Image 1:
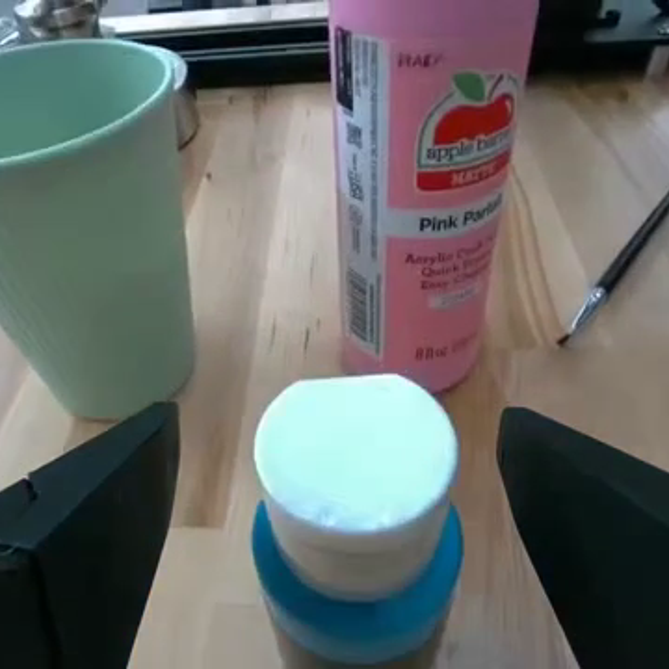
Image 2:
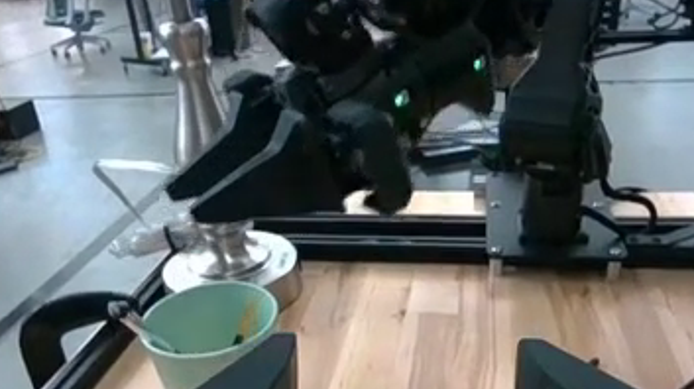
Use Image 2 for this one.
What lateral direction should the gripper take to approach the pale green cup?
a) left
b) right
a
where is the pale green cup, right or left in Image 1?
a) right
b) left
b
